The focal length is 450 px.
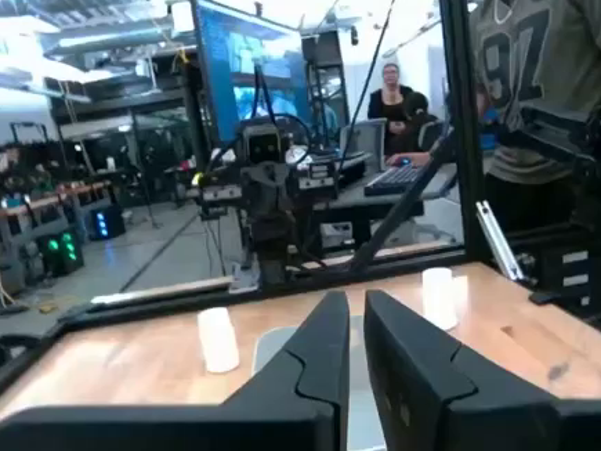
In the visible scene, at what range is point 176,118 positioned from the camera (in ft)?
16.773

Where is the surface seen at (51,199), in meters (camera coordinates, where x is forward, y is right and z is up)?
(4.421, -2.441, 0.252)

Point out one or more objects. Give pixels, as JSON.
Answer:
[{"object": "person", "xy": [549, 69]}]

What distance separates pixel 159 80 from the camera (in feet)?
16.796

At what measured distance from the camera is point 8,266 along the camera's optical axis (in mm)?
3958

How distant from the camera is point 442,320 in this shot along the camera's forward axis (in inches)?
22.21

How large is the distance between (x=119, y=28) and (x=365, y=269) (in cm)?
523.0

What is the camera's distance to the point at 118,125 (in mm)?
4947

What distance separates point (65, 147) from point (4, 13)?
1.345 metres

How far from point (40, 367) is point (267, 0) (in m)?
4.258

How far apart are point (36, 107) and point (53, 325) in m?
5.150

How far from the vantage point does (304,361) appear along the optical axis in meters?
0.070

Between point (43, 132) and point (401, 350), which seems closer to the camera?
point (401, 350)

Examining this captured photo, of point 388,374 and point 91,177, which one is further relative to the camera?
point 91,177

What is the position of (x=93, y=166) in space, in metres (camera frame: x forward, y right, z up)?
(4.924, -2.265, 0.643)

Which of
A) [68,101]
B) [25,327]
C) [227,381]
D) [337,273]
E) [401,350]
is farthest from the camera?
[68,101]

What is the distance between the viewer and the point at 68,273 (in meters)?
4.225

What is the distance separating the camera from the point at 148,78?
5.115m
